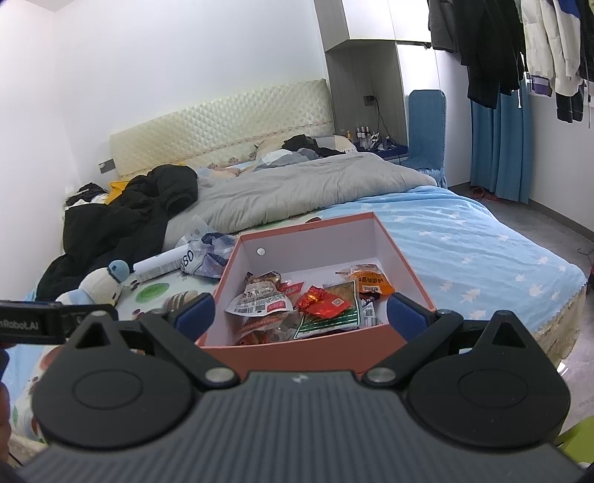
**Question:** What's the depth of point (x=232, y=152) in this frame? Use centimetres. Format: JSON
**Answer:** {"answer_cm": 202}

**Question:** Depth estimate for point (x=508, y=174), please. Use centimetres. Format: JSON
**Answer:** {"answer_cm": 174}

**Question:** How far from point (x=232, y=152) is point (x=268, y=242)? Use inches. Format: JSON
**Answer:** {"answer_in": 63}

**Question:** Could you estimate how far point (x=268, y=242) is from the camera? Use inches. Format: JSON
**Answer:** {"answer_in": 24}

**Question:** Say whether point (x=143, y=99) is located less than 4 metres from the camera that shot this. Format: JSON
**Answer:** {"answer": true}

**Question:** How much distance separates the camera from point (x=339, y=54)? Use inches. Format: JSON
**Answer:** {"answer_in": 74}

